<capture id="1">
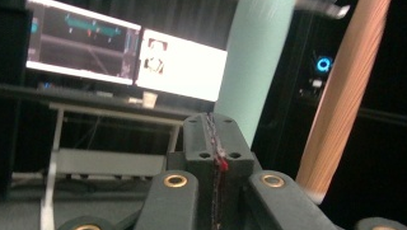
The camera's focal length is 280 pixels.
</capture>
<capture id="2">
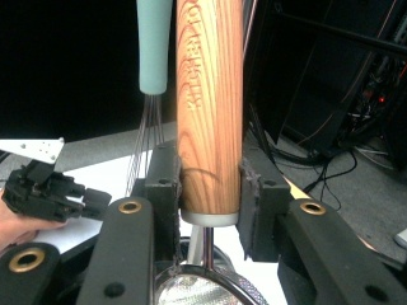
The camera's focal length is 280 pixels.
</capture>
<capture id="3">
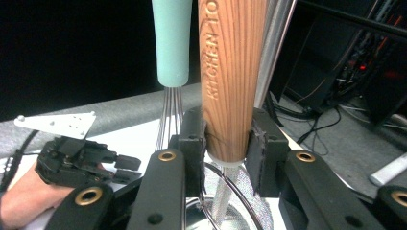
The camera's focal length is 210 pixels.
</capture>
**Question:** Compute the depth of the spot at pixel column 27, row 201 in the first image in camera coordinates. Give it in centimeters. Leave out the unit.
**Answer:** 161

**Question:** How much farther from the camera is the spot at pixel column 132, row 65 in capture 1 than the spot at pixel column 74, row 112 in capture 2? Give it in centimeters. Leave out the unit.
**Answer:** 29

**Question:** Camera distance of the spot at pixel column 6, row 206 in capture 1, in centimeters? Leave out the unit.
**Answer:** 150

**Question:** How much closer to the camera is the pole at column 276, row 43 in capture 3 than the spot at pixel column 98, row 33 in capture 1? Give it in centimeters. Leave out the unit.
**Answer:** 137

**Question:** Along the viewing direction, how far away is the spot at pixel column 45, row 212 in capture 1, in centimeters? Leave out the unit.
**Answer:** 148

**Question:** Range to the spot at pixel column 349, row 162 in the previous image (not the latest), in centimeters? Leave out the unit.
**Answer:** 181

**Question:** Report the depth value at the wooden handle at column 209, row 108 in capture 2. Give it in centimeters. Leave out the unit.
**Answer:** 9

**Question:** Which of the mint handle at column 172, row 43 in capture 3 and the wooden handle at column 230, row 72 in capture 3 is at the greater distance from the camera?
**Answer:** mint handle

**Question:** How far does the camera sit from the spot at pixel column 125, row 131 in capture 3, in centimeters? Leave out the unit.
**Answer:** 48

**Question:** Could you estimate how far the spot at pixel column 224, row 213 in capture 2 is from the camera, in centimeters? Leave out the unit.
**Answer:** 9

